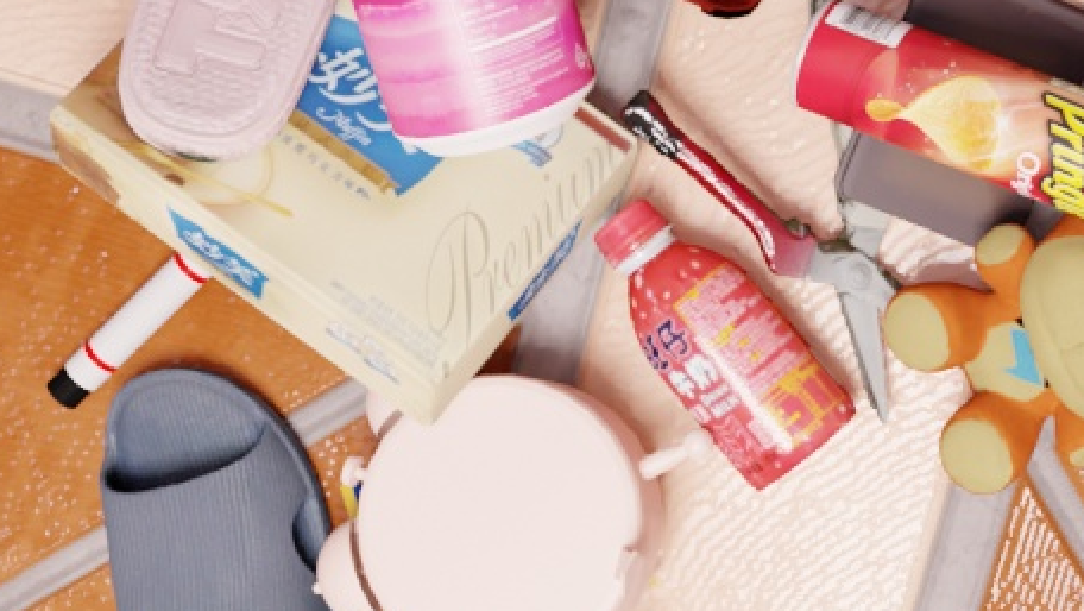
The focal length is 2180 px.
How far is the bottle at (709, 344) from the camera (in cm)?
98.0
